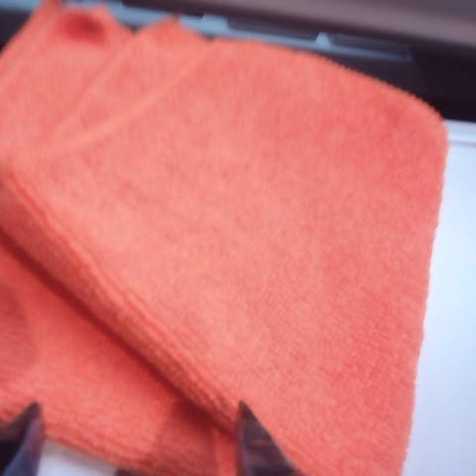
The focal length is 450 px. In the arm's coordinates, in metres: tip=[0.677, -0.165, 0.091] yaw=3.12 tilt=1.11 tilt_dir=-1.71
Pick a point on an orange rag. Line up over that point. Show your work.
Orange rag: at (241, 223)
Spot straight below the gripper: (125, 436)
Offset right in the picture: about 0.032 m
Offset up in the picture: about 0.068 m
Picture right, in the arm's axes = (cos(yaw), sin(yaw)) = (cos(3.12), sin(3.12)) = (-1.000, 0.022)
Picture up, in the arm's axes = (-sin(yaw), cos(yaw)) = (-0.022, -1.000)
Move = offset right * picture right + offset up * picture up = 0.032 * (-1.000, 0.022) + 0.068 * (-0.022, -1.000) = (-0.033, -0.067) m
Target = tip + move = (0.677, -0.165) + (-0.033, -0.067) = (0.644, -0.232) m
Distance to move = sqrt((-0.033)^2 + (-0.067)^2) = 0.075 m
Lined up to begin with (within 0.02 m)? 0.075 >= 0.02, so no
